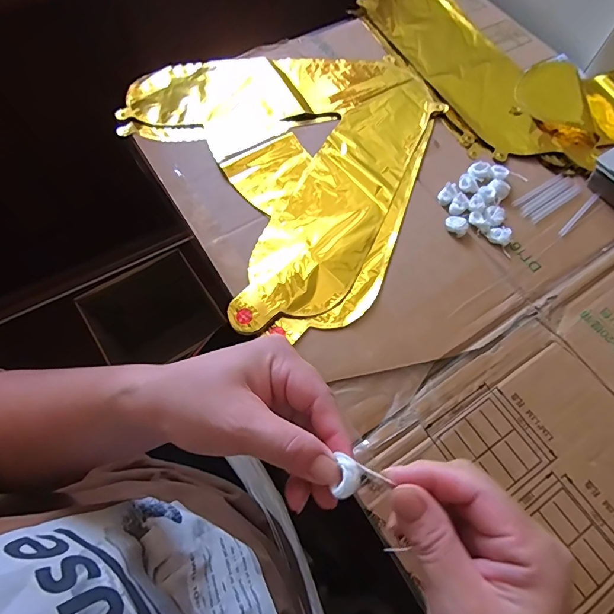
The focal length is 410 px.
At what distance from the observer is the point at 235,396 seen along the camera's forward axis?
0.21 metres

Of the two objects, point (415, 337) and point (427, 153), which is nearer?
point (415, 337)

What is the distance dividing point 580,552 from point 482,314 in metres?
0.21

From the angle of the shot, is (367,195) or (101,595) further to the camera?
(367,195)

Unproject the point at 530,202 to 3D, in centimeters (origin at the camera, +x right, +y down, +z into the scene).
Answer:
(25.6, -11.9, 47.2)

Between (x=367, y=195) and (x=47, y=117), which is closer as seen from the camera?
(x=367, y=195)

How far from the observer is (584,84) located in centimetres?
57.2

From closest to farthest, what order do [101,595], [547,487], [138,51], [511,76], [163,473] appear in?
[101,595], [547,487], [163,473], [511,76], [138,51]

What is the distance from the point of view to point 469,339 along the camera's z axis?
1.311 ft

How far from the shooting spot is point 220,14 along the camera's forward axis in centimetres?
94.5

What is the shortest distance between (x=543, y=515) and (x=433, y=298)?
0.682 ft

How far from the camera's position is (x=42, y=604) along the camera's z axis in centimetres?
18.9

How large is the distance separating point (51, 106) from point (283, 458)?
3.407ft

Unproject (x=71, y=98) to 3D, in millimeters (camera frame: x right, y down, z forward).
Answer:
(-516, -458, 902)

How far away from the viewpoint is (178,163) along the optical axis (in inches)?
19.08

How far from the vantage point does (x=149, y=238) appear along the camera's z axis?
4.281 ft

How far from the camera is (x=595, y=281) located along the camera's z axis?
17.14 inches

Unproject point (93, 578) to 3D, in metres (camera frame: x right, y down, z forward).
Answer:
(-0.110, 0.140, 0.212)

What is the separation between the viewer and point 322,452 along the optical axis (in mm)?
205

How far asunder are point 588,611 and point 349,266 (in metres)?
0.34

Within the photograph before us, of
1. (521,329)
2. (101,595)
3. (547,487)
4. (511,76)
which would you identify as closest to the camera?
(101,595)

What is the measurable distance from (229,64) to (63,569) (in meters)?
0.56

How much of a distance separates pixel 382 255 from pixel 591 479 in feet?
0.89
